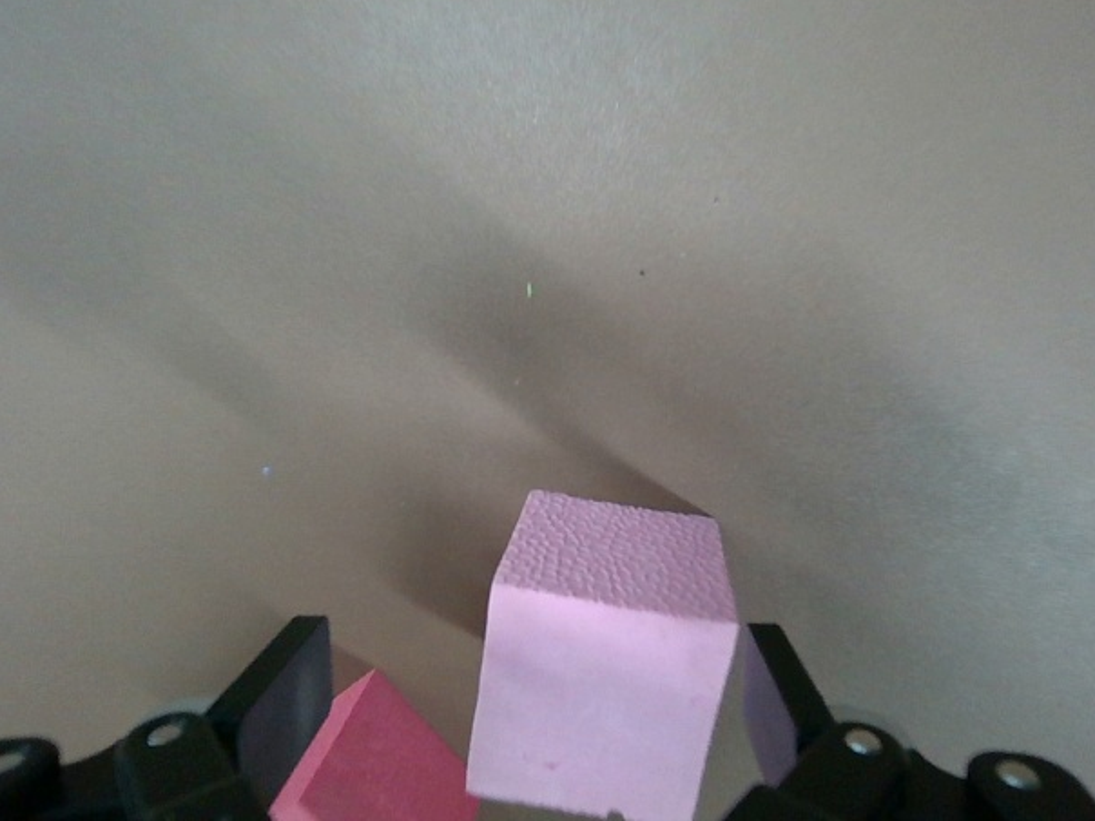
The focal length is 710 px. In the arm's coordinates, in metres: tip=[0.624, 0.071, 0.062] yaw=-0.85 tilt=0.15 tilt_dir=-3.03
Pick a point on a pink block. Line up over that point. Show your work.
Pink block: pixel (610, 638)
Spot straight below the gripper: (541, 644)
Error right in the picture ~ 0.017 m
Error up in the picture ~ 0.001 m
Picture right, in the arm's axes = (cos(yaw), sin(yaw)) = (cos(-0.85), sin(-0.85)) = (0.660, -0.751)
Picture up, in the arm's axes = (-sin(yaw), cos(yaw)) = (0.751, 0.660)
Move = error right * picture right + error up * picture up = 0.017 * (0.660, -0.751) + 0.001 * (0.751, 0.660) = (0.012, -0.012) m
Goal = tip + move = (0.624, 0.071) + (0.012, -0.012) = (0.636, 0.059) m
Length of the move = sqrt(0.012**2 + (-0.012)**2) = 0.017 m
Lined up already (within 0.02 m)? 0.017 < 0.02, so yes
